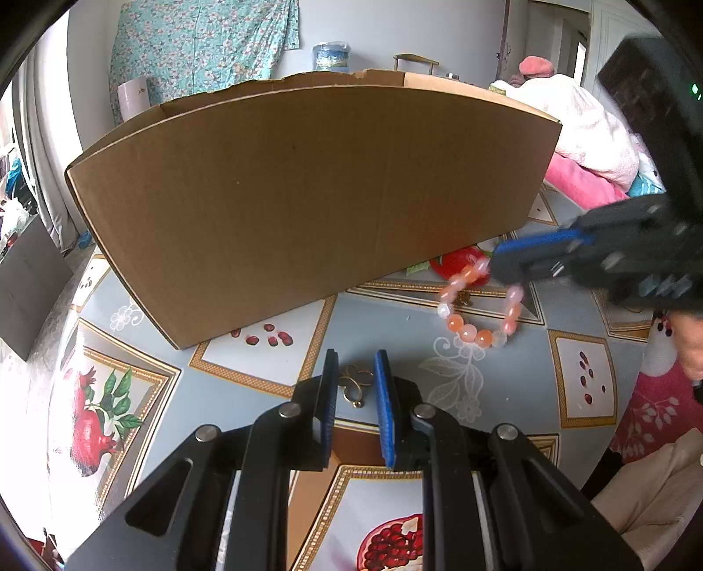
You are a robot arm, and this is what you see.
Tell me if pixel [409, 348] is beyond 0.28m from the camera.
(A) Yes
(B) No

(B) No

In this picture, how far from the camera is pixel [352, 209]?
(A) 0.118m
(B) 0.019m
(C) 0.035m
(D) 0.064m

(A) 0.118m

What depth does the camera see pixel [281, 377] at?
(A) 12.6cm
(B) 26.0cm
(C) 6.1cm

(A) 12.6cm

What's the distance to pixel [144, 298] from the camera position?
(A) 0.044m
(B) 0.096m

(B) 0.096m

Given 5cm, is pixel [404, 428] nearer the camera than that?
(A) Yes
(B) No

(B) No

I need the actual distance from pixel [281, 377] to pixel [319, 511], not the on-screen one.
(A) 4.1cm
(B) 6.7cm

(B) 6.7cm

